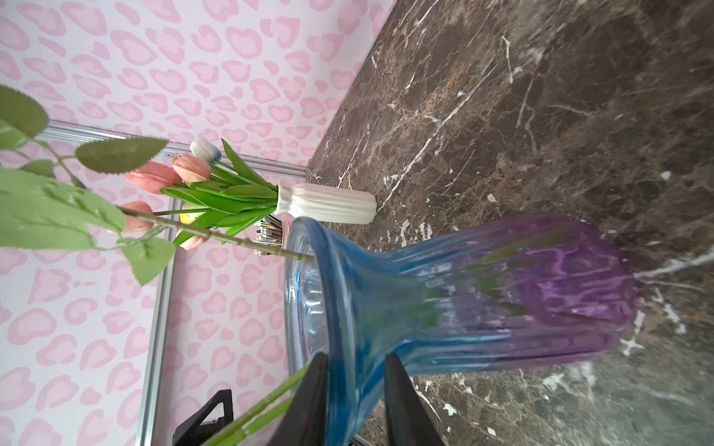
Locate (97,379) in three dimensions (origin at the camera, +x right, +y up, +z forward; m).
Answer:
(-0.591, -0.335, 0.574)

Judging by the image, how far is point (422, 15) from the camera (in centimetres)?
39.3

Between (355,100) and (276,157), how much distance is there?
42.8 centimetres

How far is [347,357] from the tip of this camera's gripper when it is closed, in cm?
1.1

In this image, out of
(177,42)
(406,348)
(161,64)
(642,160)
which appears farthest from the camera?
(161,64)

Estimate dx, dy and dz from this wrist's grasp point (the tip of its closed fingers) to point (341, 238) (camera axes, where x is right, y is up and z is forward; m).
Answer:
(-0.007, 0.044, 0.022)

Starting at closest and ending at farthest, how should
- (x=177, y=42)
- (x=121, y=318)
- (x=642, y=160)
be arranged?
1. (x=642, y=160)
2. (x=177, y=42)
3. (x=121, y=318)

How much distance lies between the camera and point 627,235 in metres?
0.180

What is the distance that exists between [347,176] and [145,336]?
63.8cm

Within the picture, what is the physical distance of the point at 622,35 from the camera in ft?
0.619

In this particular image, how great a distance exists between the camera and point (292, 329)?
0.488 ft

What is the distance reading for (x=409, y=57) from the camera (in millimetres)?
415

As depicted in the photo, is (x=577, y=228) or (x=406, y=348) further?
(x=577, y=228)

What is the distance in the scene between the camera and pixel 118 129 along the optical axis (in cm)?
71.1

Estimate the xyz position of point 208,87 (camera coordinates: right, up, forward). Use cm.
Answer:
(-36.8, 32.0, 62.8)

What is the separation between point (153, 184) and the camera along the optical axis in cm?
29.4

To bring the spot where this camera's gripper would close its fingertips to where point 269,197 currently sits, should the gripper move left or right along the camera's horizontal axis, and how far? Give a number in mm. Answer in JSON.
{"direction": "left", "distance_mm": 134}

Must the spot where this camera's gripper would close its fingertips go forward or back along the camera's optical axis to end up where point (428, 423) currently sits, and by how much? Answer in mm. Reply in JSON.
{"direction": "back", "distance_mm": 32}

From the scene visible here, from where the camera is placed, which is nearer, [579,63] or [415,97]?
[579,63]

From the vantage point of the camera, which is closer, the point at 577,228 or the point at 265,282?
the point at 577,228

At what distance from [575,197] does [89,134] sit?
1053mm

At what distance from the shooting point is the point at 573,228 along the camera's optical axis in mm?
205

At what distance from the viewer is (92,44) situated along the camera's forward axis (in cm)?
51.3

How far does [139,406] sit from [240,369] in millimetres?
221

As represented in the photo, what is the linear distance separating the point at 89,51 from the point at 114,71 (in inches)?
1.81

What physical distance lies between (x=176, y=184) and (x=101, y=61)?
1.628 feet

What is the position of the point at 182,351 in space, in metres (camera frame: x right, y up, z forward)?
(-0.454, -0.315, 0.657)
